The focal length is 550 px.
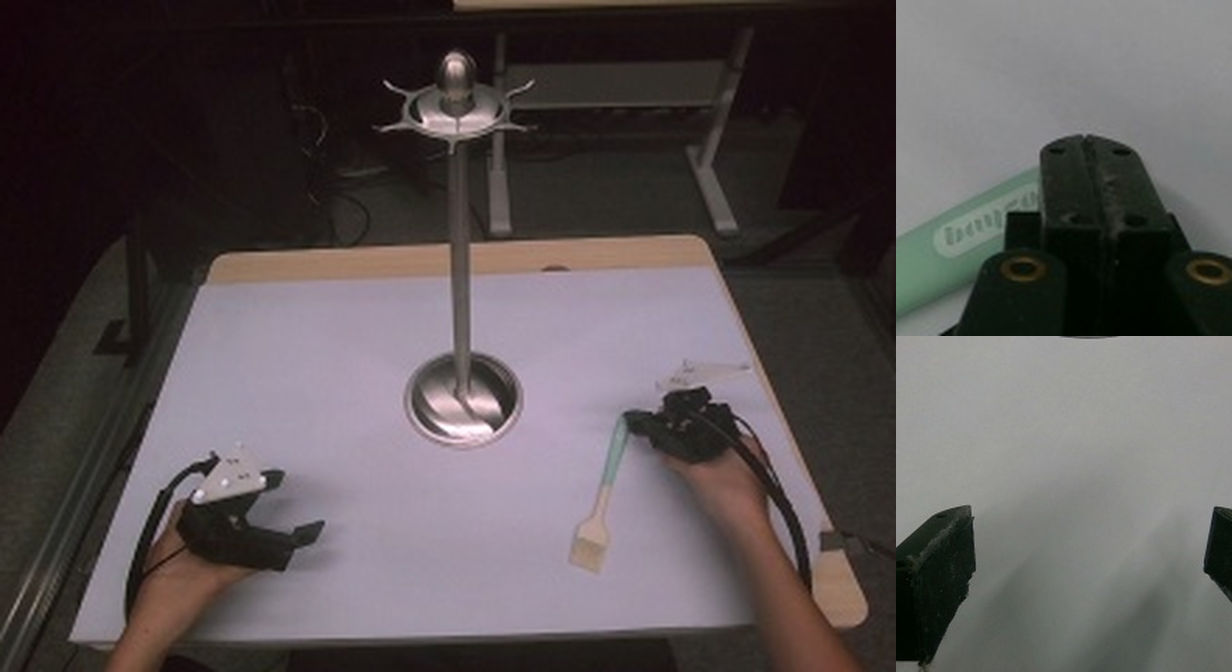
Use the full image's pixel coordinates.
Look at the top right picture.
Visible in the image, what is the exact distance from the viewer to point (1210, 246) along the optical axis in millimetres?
117

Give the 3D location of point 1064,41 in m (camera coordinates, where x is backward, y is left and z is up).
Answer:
(-0.139, 0.000, 0.032)

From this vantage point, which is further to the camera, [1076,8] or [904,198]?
[1076,8]

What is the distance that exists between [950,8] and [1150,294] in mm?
98

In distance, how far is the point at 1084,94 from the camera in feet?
0.43

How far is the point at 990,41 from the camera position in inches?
5.44

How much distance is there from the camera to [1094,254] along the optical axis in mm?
77

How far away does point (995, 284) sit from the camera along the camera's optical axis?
6.8 cm

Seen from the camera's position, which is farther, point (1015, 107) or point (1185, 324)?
point (1015, 107)

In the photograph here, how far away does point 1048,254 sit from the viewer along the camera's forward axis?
7.7 centimetres

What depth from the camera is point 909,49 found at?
136 millimetres

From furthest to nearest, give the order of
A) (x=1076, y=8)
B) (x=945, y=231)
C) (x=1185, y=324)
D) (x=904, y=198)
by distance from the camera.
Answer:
(x=1076, y=8)
(x=904, y=198)
(x=945, y=231)
(x=1185, y=324)

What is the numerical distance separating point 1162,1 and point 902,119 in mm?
75

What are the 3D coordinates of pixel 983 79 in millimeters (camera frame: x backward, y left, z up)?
(-133, 20, 22)

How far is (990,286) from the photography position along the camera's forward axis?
68mm

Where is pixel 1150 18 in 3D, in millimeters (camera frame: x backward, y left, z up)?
(-143, -22, 39)

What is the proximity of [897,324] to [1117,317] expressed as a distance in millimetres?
38

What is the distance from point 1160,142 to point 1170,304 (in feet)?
0.20

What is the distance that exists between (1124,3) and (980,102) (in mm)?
48

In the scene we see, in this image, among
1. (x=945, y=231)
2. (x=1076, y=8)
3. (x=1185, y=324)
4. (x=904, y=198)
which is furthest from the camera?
(x=1076, y=8)

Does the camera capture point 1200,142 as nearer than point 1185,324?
No

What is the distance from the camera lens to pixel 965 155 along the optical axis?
0.406 ft

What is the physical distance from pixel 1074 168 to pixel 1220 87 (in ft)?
0.19
